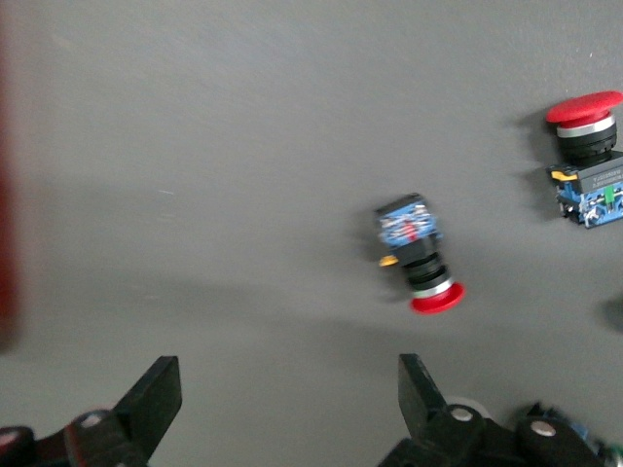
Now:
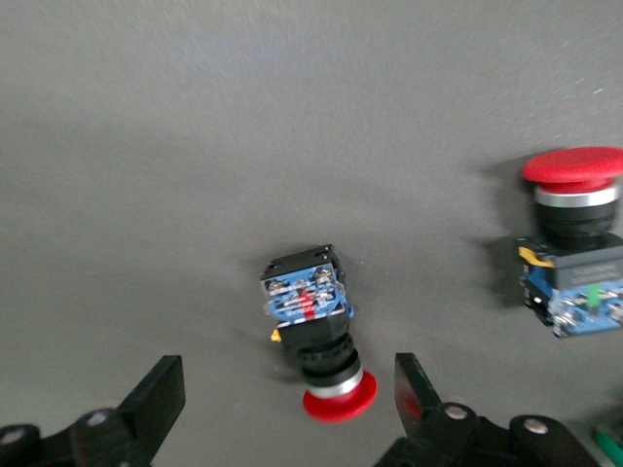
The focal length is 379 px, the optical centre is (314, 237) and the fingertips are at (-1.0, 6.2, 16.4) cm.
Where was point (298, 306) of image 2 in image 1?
[404, 233]
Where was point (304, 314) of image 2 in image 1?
[409, 238]
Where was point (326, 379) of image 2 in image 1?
[425, 284]
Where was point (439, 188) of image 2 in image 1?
[485, 141]
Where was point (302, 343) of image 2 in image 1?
[408, 259]
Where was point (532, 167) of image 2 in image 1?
[552, 113]
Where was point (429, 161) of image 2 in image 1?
[477, 122]
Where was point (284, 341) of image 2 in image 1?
[397, 258]
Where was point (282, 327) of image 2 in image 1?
[393, 250]
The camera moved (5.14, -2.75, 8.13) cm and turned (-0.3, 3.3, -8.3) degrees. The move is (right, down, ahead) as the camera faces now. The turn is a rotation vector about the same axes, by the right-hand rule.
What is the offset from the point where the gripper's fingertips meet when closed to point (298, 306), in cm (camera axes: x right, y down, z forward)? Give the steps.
Match in image 1: (404, 233)
Lens distortion: small
Corrected for the turn = (404, 233) rotated by (0.3, -3.3, 8.3) degrees = (381, 242)
Shift in x = 381 - 298 = 83 px
Pixels from centre = 381 - 314 = 67 px
Depth = (focal length · move right - pixels from centre · move ahead) / shift = (379 · 5.14 - 67 · 8.13) / 83 = (1948.06 - 544.71) / 83 = 1403.35 / 83 = 16.9 cm
Right of the camera = (x - centre x) · depth / focal length = (298 - 314) · 16.9 / 379 = -0.7 cm
Down from the camera = (y - centre y) · depth / focal length = (306 - 237) · 16.9 / 379 = 3.1 cm
Offset = (right, down, depth) - fingertips = (-0.7, 3.1, 16.9) - (-1.0, 6.2, 16.4) = (0.3, -3.1, 0.5) cm
Between the fingers? no
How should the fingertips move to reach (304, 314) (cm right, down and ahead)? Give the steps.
Match in image 1: (409, 238)
Lens distortion: small
Corrected for the turn = (409, 238) rotated by (0.3, -3.3, 8.3) degrees = (385, 248)
Shift in x = 385 - 304 = 81 px
Pixels from centre = 385 - 314 = 71 px
Depth = (focal length · move right - pixels from centre · move ahead) / shift = (379 · 5.14 - 71 · 8.13) / 81 = (1948.06 - 577.23) / 81 = 1370.83 / 81 = 16.9 cm
Right of the camera = (x - centre x) · depth / focal length = (304 - 314) · 16.9 / 379 = -0.4 cm
Down from the camera = (y - centre y) · depth / focal length = (314 - 237) · 16.9 / 379 = 3.4 cm
Offset = (right, down, depth) - fingertips = (-0.4, 3.4, 16.9) - (-1.0, 6.2, 16.4) = (0.6, -2.8, 0.5) cm
Between the fingers? no
